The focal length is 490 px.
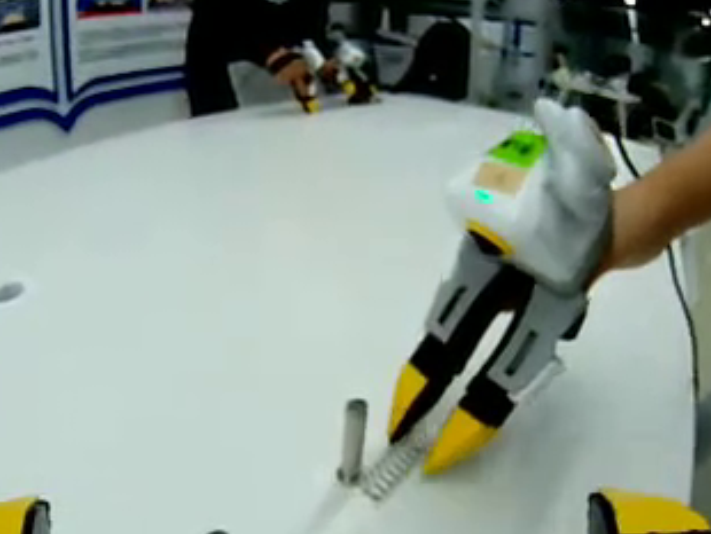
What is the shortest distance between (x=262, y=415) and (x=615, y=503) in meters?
0.247

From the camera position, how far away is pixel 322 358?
360 mm

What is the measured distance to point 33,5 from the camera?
1539mm

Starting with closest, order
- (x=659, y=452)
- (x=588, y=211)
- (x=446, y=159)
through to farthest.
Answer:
(x=588, y=211), (x=659, y=452), (x=446, y=159)

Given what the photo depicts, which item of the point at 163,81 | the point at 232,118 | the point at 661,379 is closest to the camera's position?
the point at 661,379

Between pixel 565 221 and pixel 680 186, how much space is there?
102 mm

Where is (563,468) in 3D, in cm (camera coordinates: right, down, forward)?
(13.4, 12.6, 26.9)

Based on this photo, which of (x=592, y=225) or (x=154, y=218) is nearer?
(x=592, y=225)

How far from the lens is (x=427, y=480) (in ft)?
0.860

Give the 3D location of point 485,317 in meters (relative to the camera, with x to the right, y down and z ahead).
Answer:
(0.076, 0.029, 0.277)

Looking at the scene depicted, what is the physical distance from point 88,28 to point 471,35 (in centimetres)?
177.2

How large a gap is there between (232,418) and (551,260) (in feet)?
0.708

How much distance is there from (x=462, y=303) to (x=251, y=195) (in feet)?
1.520

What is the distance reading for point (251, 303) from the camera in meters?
0.422

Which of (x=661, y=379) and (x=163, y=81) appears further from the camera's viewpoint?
(x=163, y=81)

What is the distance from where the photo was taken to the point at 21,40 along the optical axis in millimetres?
1563

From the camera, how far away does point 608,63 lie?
13.848ft

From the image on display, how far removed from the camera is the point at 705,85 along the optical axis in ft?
12.055

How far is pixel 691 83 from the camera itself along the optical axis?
12.318 ft

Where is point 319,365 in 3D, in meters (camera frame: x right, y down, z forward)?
(-0.026, 0.073, 0.352)

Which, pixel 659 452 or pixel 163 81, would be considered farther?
pixel 163 81

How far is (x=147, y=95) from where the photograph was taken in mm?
2247

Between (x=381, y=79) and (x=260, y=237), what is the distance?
2184mm
